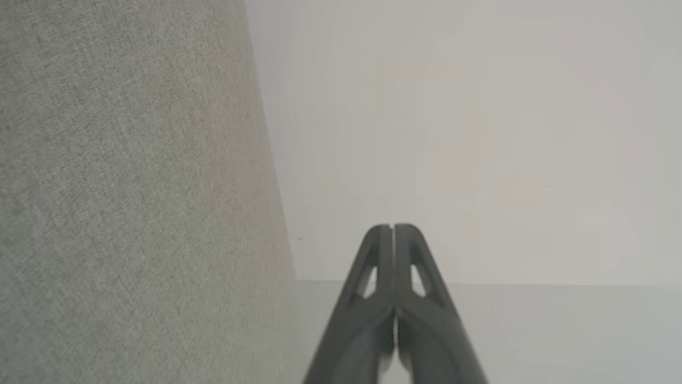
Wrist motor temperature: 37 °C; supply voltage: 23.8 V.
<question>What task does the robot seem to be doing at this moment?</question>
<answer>No clear task is under way, as the gripper is empty and faces plain surfaces.</answer>
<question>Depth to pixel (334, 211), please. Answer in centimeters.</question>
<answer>Estimated at 74.7 centimetres.</answer>
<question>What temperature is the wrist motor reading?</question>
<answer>37 °C</answer>
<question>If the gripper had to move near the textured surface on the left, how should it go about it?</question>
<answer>Slowly, without scraping it</answer>
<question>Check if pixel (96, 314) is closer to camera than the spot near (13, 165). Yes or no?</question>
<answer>No</answer>
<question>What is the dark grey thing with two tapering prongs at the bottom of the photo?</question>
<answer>It is the robot's own gripper, with its two fingers together.</answer>
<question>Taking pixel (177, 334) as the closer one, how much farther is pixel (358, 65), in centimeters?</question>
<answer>Estimated 34.8 centimetres.</answer>
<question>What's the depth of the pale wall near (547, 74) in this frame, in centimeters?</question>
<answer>Looks like 53.1 centimetres.</answer>
